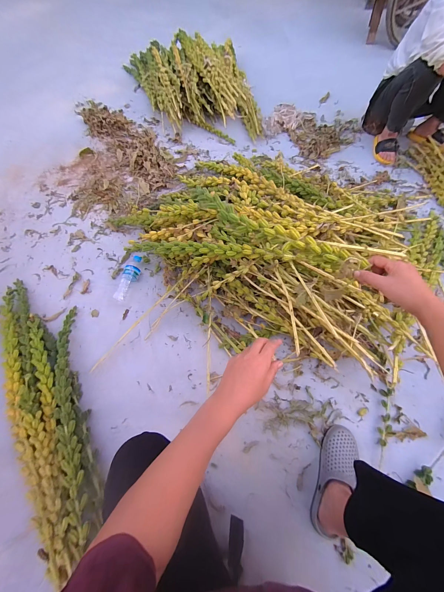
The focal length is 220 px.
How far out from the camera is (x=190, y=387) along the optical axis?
0.755 m

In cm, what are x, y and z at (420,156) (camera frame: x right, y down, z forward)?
(106.5, -75.0, 119.4)

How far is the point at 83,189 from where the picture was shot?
1.164 metres

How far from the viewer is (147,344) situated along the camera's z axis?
820mm

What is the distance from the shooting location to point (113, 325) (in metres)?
0.847

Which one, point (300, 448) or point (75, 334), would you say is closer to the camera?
point (300, 448)

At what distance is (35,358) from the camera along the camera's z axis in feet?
2.420

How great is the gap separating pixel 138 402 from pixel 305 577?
0.615 m

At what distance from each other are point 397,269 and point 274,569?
2.489ft

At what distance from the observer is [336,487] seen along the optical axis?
0.565m

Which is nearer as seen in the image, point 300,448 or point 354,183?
point 300,448

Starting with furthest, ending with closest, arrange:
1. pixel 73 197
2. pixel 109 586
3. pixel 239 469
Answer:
pixel 73 197 → pixel 239 469 → pixel 109 586

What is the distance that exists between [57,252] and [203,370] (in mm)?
852

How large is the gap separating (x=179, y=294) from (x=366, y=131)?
153.0 centimetres

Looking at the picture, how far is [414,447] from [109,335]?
1046 mm

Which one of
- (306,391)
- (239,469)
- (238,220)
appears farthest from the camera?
(306,391)

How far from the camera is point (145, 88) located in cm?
159.0

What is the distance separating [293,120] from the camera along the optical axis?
1.400m

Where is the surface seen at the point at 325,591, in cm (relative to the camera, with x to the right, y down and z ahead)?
(24.5, 69.7, 52.4)

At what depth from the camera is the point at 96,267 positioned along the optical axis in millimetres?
973

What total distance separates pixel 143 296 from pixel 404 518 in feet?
3.013

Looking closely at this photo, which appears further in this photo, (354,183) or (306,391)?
(354,183)

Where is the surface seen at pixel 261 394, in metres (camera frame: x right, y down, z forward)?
(0.066, 0.165, 0.371)
